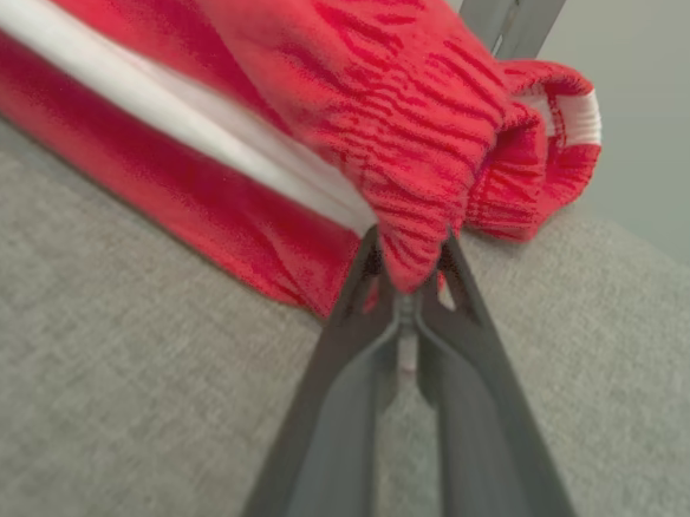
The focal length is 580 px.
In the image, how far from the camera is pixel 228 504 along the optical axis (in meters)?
0.11

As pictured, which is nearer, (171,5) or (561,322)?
(171,5)

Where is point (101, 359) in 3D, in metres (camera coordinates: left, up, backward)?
(0.047, -0.019, -0.118)

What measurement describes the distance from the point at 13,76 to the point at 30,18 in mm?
23

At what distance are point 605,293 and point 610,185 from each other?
0.32m

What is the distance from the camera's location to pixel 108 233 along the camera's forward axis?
138 mm

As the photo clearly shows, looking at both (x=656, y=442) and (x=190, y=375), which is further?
(x=656, y=442)

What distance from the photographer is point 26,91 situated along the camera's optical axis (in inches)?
5.87

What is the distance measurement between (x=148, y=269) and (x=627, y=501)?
119mm

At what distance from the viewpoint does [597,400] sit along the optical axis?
0.486 feet

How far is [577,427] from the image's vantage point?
140 mm

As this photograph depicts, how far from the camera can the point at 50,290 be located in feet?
0.41

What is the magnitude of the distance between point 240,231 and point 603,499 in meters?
0.10

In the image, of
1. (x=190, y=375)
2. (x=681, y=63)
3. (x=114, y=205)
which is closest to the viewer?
(x=190, y=375)

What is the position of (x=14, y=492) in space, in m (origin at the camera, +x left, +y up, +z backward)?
(0.053, -0.037, -0.101)

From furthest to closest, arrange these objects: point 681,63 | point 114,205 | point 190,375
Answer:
1. point 681,63
2. point 114,205
3. point 190,375

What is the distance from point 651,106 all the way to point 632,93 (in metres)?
0.02

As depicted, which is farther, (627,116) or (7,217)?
(627,116)

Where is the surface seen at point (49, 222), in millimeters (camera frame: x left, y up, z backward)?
(66, 8, -135)

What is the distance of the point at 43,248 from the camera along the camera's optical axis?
0.13m

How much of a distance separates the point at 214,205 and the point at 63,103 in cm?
4.7

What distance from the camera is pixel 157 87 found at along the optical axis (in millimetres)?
130

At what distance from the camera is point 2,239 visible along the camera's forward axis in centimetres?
12.9
